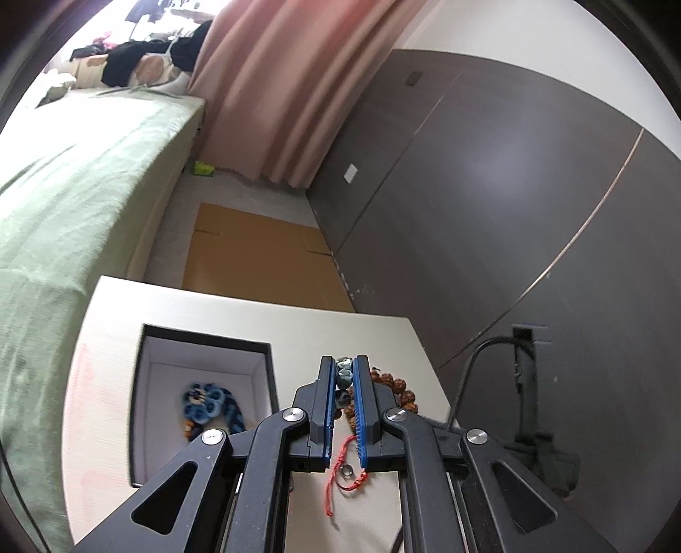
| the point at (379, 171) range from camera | 1.048 m. |
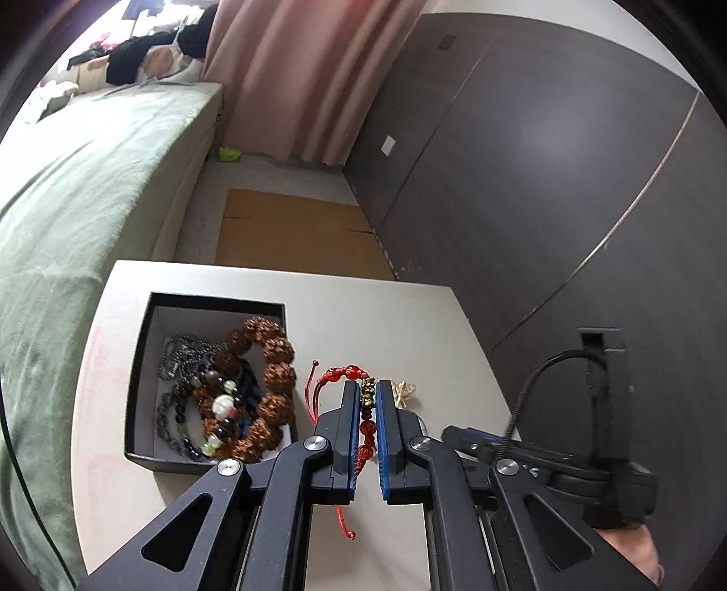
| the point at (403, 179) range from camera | 1.040 m. |
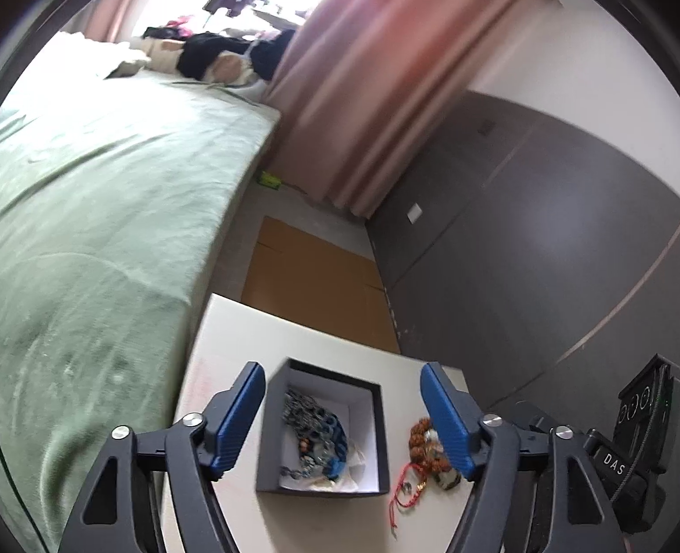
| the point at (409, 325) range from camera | 1.099 m. |
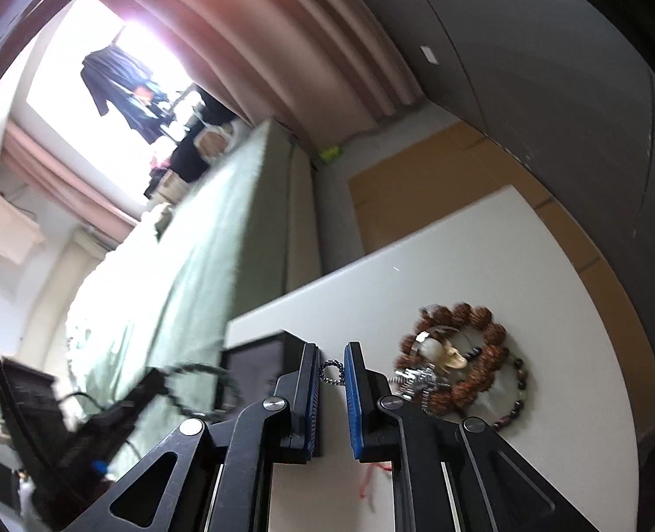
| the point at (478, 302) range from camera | 0.200 m. |
